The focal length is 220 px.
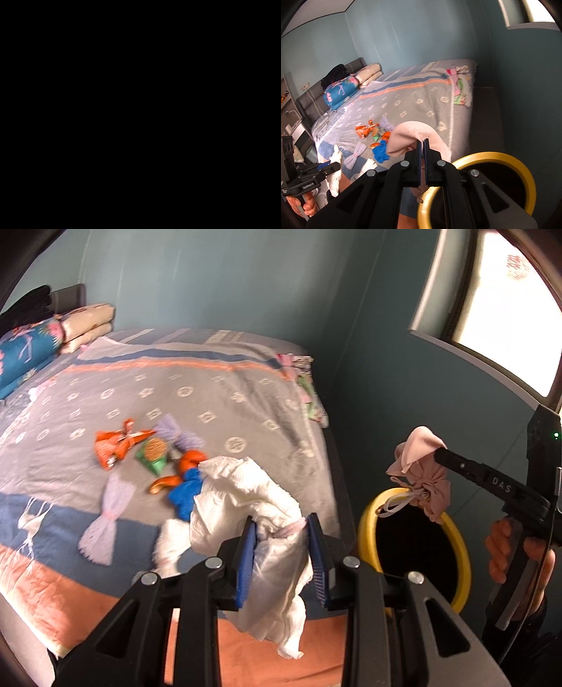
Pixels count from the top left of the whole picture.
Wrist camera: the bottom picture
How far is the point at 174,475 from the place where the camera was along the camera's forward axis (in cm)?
33.7

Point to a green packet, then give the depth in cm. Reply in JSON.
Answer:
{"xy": [152, 454], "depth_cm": 34.7}

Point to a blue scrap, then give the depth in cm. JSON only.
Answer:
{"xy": [184, 496], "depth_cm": 30.4}

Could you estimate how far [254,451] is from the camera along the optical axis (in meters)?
0.456

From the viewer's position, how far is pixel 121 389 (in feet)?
1.687

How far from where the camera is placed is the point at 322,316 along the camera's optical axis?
1315mm

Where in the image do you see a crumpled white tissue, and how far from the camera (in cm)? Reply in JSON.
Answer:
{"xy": [245, 496], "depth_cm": 12.1}

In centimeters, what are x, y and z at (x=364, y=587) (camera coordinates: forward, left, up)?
(6.1, -2.8, -4.0)

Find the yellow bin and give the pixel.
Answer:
(460, 546)

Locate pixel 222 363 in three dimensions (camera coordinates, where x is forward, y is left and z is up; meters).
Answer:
(0.729, 0.223, 0.398)

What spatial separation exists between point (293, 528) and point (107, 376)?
852 millimetres

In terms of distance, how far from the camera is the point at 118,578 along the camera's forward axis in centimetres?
20.5

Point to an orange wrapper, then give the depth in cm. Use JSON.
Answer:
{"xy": [115, 448], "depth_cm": 32.5}

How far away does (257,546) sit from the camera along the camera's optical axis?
0.352 ft

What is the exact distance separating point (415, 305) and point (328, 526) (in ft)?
3.360

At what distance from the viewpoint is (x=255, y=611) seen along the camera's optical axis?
0.093 m

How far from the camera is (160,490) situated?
33.4 cm

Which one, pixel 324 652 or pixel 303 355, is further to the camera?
pixel 303 355

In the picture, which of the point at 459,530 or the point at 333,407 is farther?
the point at 333,407

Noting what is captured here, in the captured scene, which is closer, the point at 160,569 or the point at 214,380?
the point at 160,569

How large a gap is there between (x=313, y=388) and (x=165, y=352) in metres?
0.628

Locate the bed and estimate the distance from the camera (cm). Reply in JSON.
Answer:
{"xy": [210, 387], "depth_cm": 58.2}

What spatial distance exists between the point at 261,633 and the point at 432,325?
113.0 cm
